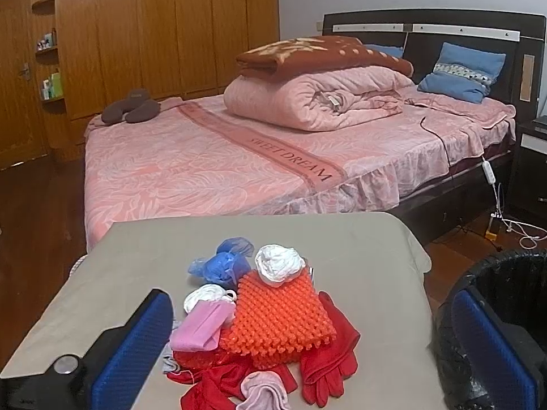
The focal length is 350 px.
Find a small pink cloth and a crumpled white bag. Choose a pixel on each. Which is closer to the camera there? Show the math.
Small pink cloth: pixel (264, 397), depth: about 28.9 cm
Crumpled white bag: pixel (280, 265), depth: about 37.0 cm
Depths: 28.9 < 37.0
Closer to the camera: small pink cloth
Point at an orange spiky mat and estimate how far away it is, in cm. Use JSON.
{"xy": [281, 320], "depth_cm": 33.2}
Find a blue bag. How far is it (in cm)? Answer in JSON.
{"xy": [222, 261], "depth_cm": 41.7}
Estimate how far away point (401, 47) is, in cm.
220.1
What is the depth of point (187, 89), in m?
3.170
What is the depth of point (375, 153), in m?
1.140
